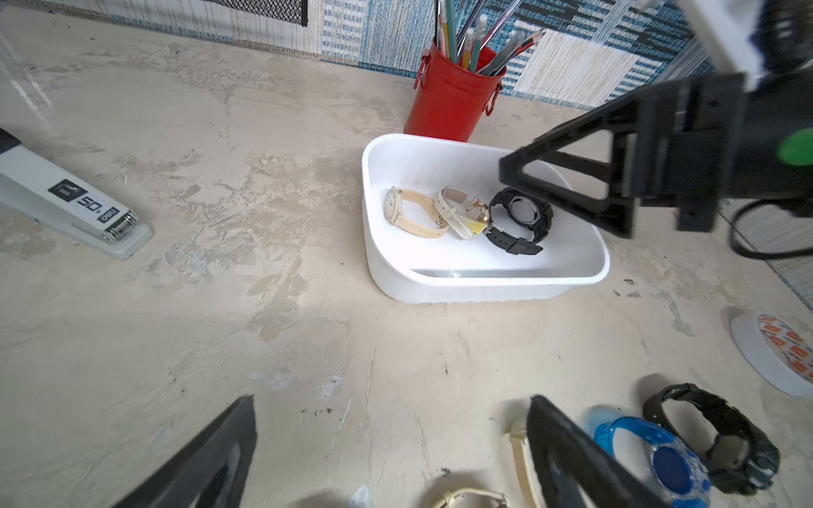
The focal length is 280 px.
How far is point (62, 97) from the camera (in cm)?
28.8
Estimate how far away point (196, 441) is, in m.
0.071
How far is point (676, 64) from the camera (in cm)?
60.0
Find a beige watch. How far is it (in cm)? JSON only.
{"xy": [396, 194], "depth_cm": 29.9}
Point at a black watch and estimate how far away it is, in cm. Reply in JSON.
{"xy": [529, 210], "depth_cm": 34.2}
